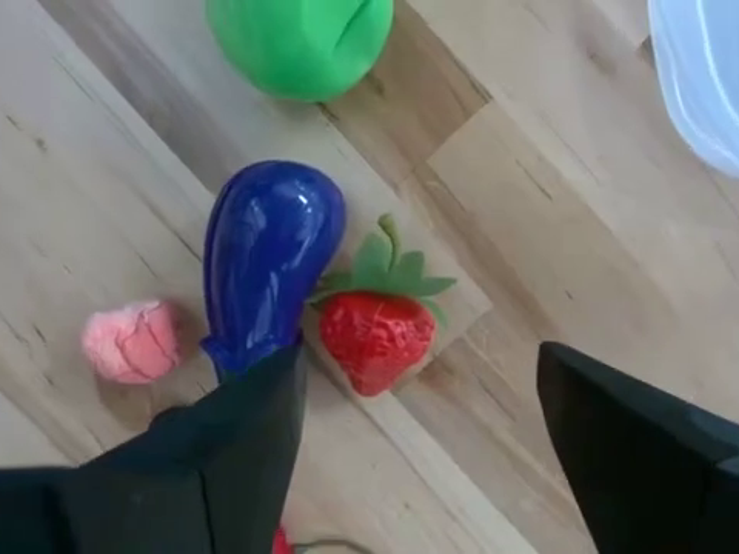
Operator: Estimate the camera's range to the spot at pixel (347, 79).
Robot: 0.137 metres
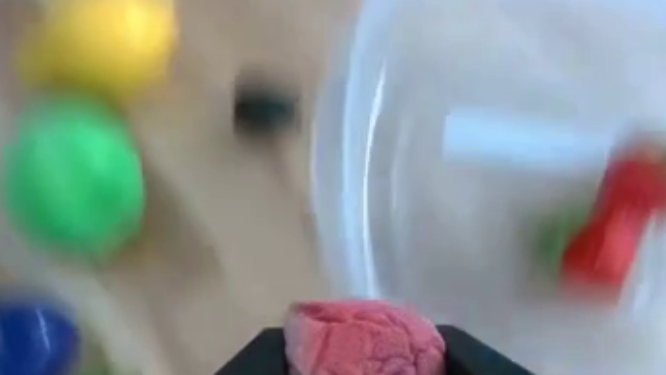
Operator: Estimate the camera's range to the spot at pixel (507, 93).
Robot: 0.281 metres
